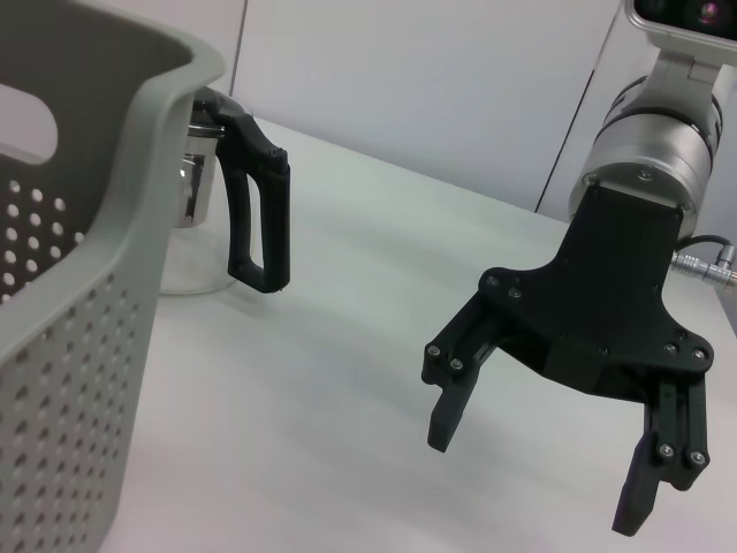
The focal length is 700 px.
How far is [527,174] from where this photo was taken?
80.6 centimetres

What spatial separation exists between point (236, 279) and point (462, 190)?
15.08 inches

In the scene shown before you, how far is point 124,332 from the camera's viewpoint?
0.702 ft

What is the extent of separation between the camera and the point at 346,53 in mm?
791

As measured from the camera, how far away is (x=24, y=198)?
27.0 cm

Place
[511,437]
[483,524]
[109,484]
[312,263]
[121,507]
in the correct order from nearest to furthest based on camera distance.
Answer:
[109,484]
[121,507]
[483,524]
[511,437]
[312,263]

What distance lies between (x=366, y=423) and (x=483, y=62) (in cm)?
50.6

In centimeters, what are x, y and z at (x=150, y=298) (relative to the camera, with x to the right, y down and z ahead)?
(-6.9, 0.6, 22.9)

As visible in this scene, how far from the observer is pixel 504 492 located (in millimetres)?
371

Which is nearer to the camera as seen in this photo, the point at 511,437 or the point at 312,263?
the point at 511,437

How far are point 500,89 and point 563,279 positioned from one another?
53.4cm

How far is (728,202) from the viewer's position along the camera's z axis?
77.1 centimetres

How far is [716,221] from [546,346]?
0.608 meters

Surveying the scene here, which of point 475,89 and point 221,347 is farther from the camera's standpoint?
point 475,89

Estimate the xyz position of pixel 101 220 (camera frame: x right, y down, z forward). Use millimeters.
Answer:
(-63, -15, 171)

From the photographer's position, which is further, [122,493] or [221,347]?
[221,347]

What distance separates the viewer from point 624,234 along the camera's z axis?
0.295 m

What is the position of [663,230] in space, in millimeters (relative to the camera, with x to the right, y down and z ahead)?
(126, -21, 295)

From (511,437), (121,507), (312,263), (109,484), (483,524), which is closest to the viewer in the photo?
(109,484)

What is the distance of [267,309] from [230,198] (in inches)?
3.11

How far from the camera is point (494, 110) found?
0.783 meters

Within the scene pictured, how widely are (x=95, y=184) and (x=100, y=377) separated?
86 mm

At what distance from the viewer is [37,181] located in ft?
0.873
